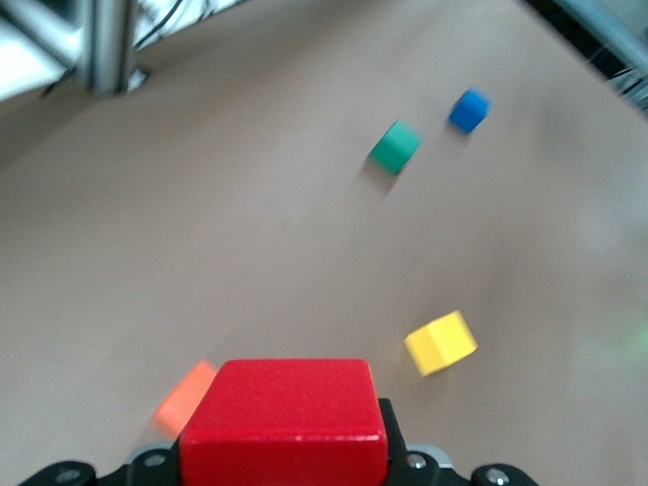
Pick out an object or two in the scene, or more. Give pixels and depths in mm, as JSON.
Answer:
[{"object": "red block", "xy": [284, 437], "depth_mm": 103}]

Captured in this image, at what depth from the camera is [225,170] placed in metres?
0.53

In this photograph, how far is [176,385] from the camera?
394 mm

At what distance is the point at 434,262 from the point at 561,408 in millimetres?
261

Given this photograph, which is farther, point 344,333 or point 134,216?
point 344,333

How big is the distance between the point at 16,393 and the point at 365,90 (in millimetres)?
628

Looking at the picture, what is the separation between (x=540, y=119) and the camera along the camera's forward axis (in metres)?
1.01

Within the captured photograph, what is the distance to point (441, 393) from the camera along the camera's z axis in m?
0.52

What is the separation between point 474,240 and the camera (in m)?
0.68

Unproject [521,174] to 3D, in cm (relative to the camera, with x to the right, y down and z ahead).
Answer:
(37.8, -13.1, 84.6)

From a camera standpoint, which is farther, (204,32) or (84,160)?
(204,32)

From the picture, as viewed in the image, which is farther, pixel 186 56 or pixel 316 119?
pixel 316 119

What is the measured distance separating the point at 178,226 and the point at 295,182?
16.7cm

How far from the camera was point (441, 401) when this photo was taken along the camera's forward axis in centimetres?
51.3

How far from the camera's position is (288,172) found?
0.57 m

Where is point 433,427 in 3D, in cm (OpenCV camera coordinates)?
(12.4, 20.8, 49.3)

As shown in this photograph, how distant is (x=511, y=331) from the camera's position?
623 mm

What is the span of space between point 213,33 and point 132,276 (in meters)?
0.40
